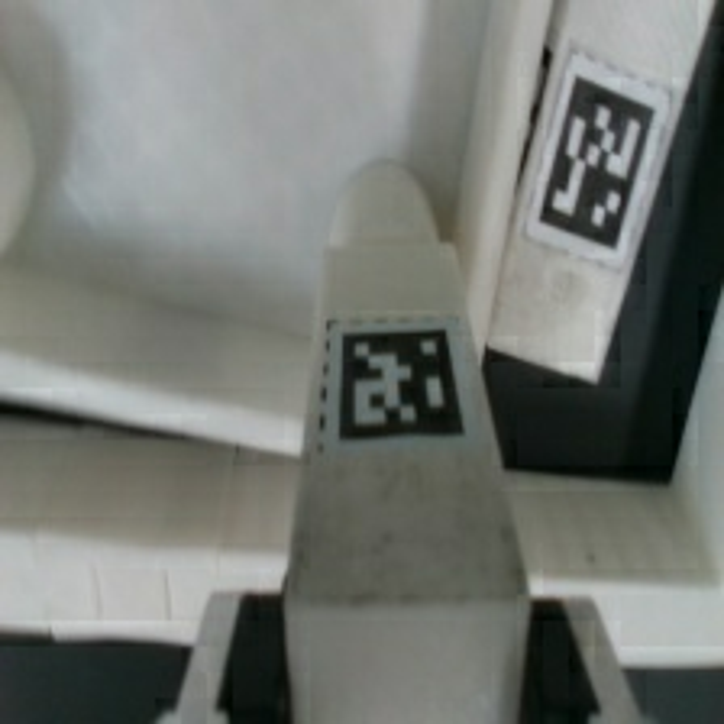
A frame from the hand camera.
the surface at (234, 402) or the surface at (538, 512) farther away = the surface at (538, 512)
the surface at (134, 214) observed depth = 5.8in
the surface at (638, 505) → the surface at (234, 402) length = 5.3in
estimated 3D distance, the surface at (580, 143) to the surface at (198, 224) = 4.2in
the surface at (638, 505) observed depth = 6.9in
